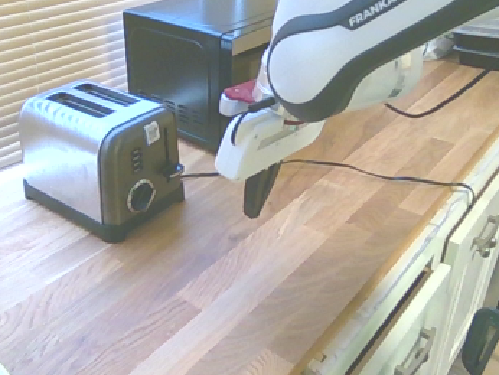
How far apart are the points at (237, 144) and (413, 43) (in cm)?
24.3
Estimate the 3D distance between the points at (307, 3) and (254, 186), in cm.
25.5
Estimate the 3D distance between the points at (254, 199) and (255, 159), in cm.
10.2
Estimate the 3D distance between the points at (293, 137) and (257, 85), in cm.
9.3
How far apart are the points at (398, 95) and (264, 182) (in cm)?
22.1
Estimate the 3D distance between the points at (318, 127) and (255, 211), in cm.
14.1
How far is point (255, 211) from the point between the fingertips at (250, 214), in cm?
2.0
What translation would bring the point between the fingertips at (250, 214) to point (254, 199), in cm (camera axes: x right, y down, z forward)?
0.4, -2.3, -3.0
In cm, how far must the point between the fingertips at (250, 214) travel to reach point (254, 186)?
5.7
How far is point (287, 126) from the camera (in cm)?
70.1
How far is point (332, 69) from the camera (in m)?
0.516
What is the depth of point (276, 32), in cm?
65.6
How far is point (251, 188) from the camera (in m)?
0.769
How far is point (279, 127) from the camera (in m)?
0.697
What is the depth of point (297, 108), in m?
0.550
